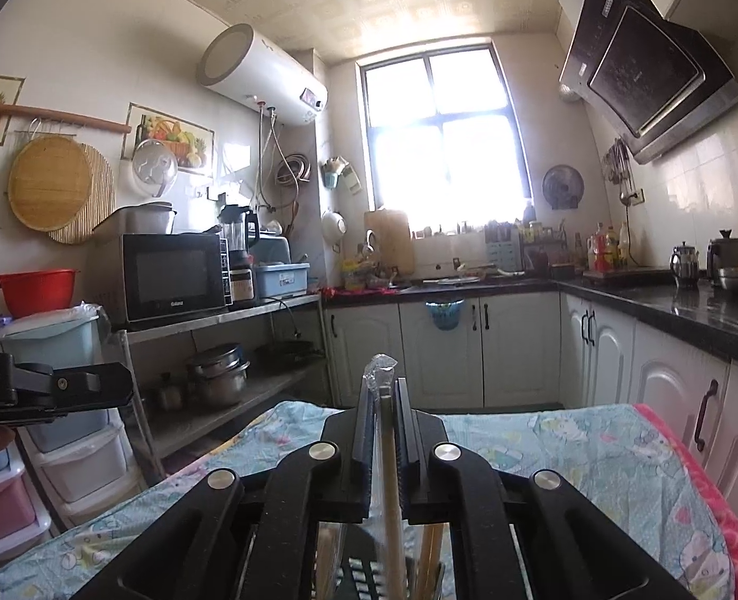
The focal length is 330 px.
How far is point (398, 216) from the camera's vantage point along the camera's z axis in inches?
84.24

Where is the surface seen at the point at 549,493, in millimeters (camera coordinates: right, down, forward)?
(41, 44, 56)

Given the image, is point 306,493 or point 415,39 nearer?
point 306,493

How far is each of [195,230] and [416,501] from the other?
63.55 inches

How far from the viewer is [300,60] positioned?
1994mm

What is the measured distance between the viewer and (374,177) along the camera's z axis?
7.508 feet

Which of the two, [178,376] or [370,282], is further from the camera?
[370,282]

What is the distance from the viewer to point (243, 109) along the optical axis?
167.6 centimetres

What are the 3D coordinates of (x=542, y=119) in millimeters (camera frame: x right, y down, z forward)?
(1173, -1258, 1750)

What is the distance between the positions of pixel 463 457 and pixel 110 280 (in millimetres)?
1064

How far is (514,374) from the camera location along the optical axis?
1.479 meters

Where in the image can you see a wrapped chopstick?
(392, 490)

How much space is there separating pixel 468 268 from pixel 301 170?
1218mm

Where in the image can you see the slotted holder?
(365, 590)

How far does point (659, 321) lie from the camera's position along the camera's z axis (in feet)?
1.487

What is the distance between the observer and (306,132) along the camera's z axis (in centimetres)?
198.3

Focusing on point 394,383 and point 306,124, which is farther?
point 306,124

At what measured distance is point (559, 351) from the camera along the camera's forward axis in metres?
1.385

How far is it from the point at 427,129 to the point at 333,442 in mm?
2464
